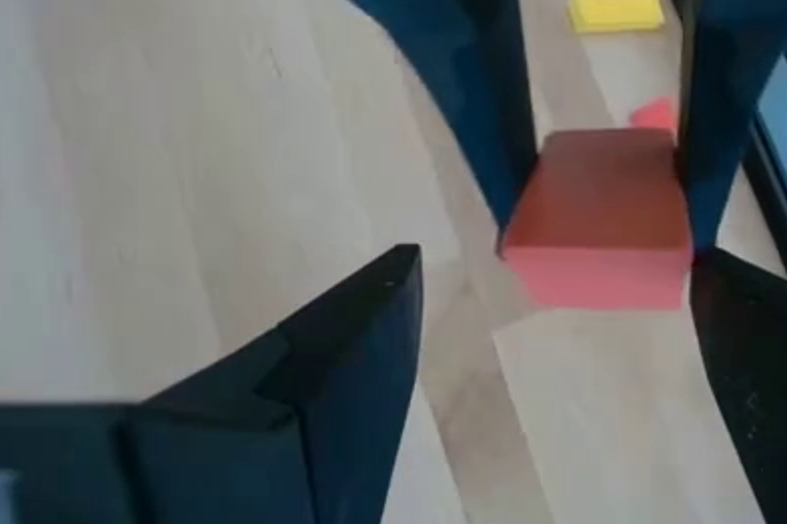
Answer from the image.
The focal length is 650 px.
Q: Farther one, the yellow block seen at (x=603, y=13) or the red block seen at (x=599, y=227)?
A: Probably the yellow block.
